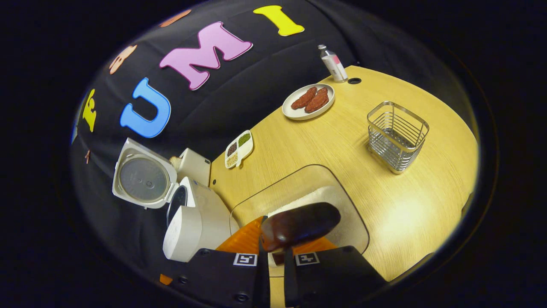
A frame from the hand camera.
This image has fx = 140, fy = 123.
Depth comparison of the cooker at (192, 222) and the white box at (194, 164): the farther is the white box.
Point (230, 78) has a depth from the camera of 49.1 cm.
The direct distance between the cooker at (192, 222) and the small bottle at (333, 64) works out to 63.5 cm.
From the lens, the small bottle at (333, 64) is about 33.5 cm away.
